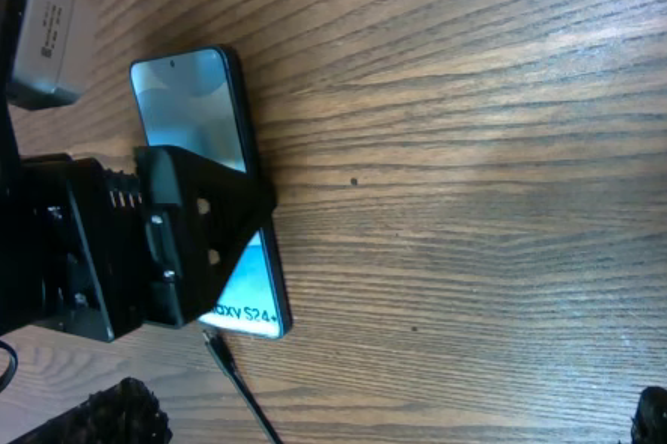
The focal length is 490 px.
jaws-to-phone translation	10.7 cm to the left, 3.7 cm up, 18.0 cm forward
